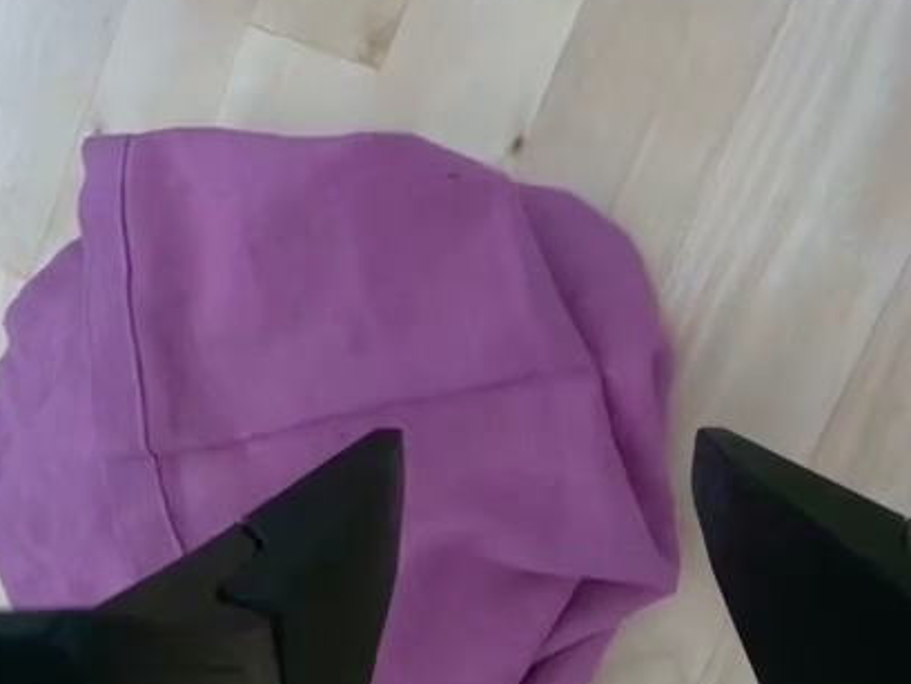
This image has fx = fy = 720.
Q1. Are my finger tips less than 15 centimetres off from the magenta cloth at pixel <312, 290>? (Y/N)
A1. Y

